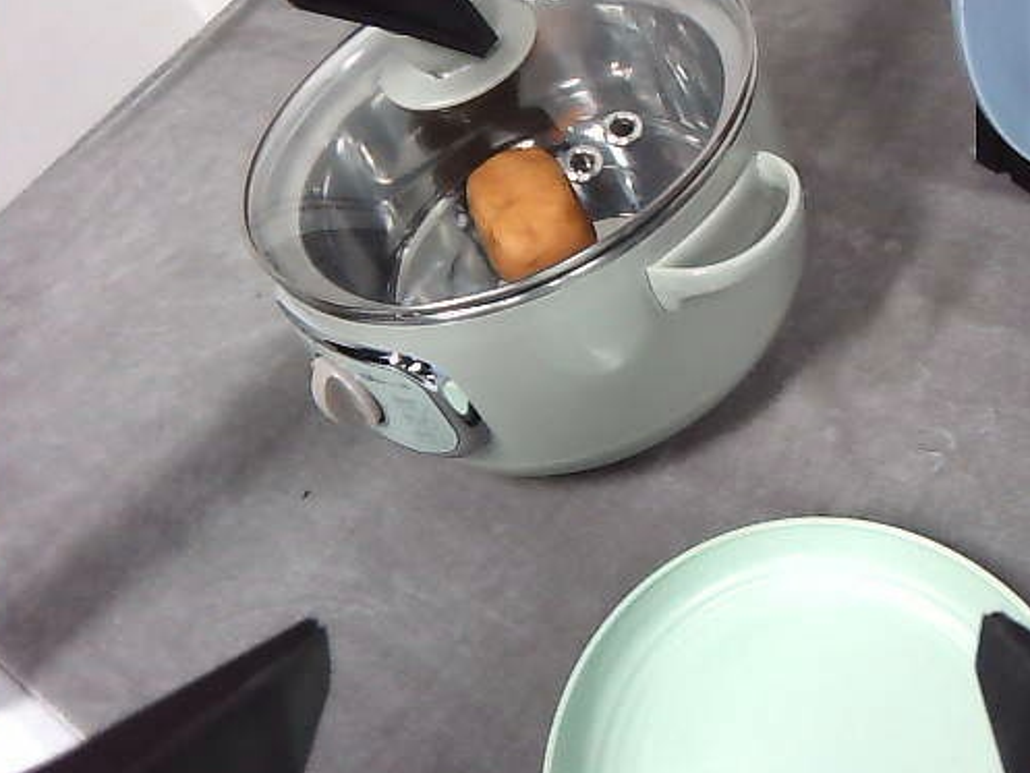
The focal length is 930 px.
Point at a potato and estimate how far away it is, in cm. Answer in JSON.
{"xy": [529, 210], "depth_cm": 43.6}
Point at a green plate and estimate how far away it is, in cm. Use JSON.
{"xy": [803, 734], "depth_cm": 35.9}
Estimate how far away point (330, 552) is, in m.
0.48
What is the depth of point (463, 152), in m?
0.50
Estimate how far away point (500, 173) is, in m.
0.45
